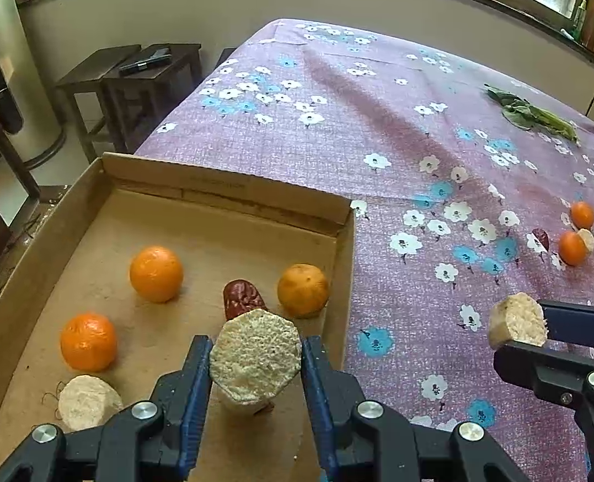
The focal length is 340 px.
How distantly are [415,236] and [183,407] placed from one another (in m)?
0.241

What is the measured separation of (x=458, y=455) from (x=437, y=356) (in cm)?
16.2

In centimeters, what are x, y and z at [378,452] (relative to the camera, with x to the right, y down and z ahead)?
(2.0, 4.7, 6.4)

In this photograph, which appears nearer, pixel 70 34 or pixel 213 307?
pixel 213 307

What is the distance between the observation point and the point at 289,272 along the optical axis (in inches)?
8.22

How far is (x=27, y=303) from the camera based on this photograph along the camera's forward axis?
0.173 meters

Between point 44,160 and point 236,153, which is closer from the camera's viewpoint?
point 236,153

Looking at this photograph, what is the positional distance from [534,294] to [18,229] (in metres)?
0.854

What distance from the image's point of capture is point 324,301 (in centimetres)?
20.7

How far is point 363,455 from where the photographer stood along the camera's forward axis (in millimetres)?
68

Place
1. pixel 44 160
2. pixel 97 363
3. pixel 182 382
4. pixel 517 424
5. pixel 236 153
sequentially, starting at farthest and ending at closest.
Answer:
pixel 44 160
pixel 236 153
pixel 517 424
pixel 97 363
pixel 182 382

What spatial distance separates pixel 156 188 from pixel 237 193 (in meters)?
0.071

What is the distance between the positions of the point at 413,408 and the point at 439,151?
0.782ft

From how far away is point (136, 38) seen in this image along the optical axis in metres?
1.220

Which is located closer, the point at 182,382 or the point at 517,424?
the point at 182,382

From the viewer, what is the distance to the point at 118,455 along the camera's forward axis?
0.055m

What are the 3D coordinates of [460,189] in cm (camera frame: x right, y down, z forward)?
(15.8, -5.0, 29.7)

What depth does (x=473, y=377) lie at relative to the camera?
202mm

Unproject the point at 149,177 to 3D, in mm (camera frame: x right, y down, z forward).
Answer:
(-115, -52, 246)

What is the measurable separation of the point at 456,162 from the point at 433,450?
0.291 metres

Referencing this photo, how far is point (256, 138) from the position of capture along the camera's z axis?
0.335m

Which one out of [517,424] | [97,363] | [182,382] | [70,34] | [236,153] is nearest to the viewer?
[182,382]

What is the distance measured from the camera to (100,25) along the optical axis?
1.152 metres
